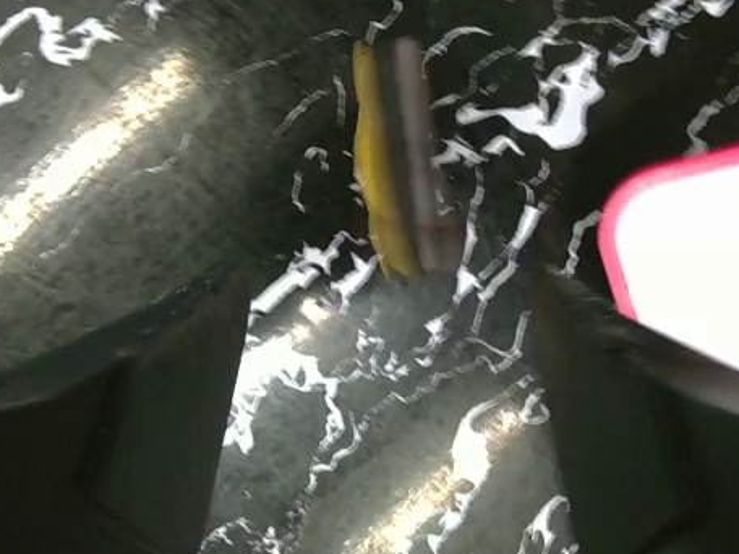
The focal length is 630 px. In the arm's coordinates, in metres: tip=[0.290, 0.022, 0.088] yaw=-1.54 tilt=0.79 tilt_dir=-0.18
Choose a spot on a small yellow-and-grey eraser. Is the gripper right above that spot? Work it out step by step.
Small yellow-and-grey eraser: pixel (399, 157)
Where the gripper would land: (346, 228)
Gap right in the image: about 0.018 m
Gap up in the image: about 0.025 m
Image right, in the arm's axes = (cos(yaw), sin(yaw)) = (cos(-1.54), sin(-1.54)) = (0.031, -1.000)
Image up, in the arm's axes = (-sin(yaw), cos(yaw)) = (1.000, 0.031)
Move = gap right * image right + gap up * image up = 0.018 * (0.031, -1.000) + 0.025 * (1.000, 0.031) = (0.026, -0.017) m
New position = tip + move = (0.290, 0.022) + (0.026, -0.017) = (0.316, 0.005) m
Length of the move = sqrt(0.026^2 + (-0.017)^2) = 0.031 m
Lined up (within 0.02 m)? 0.031 >= 0.02, so no
